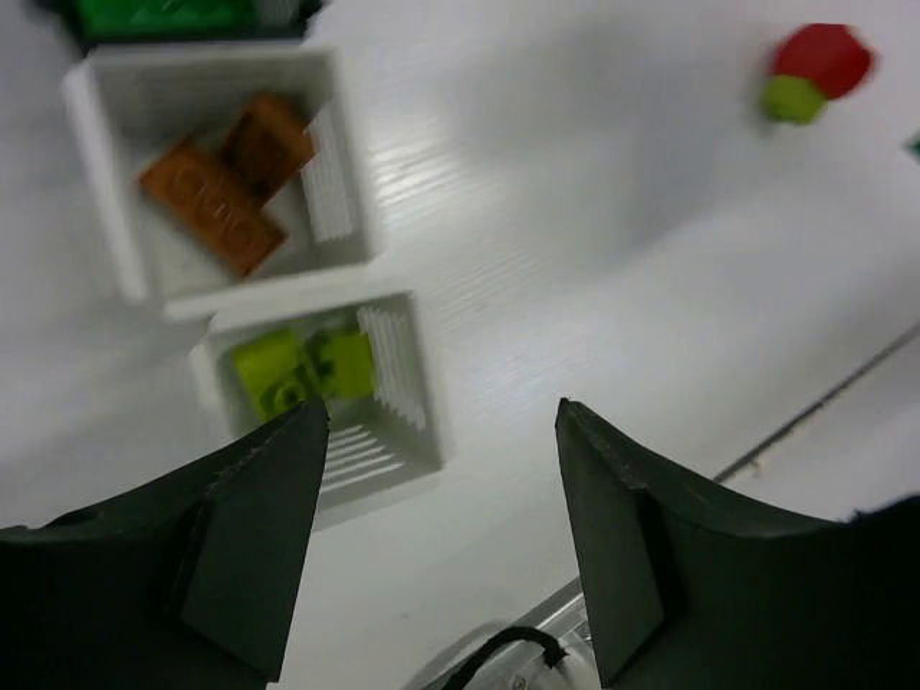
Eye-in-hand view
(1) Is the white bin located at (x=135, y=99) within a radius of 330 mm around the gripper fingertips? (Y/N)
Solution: Y.
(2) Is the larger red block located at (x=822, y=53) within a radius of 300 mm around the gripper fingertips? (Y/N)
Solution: N.
